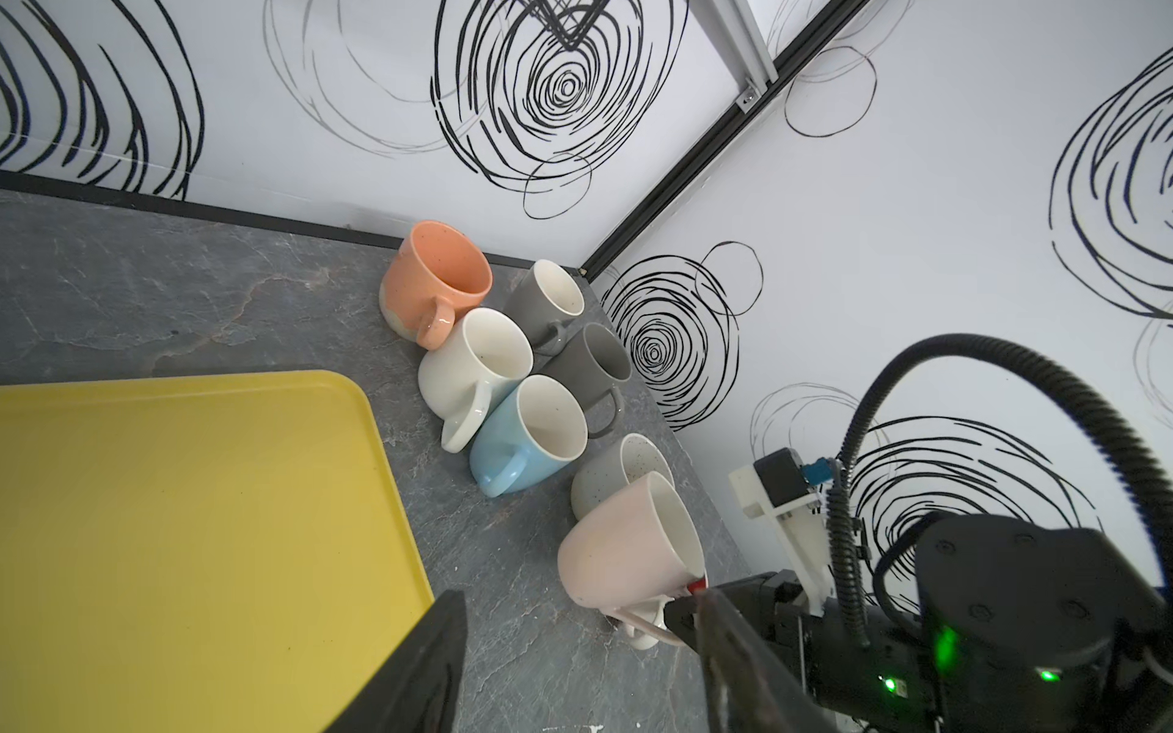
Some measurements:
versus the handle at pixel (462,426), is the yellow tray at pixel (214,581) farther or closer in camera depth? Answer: Closer
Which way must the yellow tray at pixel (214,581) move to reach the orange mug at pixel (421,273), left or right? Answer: Right
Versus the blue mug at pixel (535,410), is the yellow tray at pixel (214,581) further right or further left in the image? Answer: Left
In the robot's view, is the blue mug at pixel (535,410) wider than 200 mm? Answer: Nope
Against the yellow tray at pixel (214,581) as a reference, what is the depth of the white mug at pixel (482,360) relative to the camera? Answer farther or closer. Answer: Farther
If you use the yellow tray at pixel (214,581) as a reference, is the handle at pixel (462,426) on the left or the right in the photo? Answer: Right
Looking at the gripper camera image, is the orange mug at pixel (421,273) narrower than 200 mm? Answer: Yep
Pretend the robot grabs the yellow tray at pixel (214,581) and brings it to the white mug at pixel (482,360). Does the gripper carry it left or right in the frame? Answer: Right
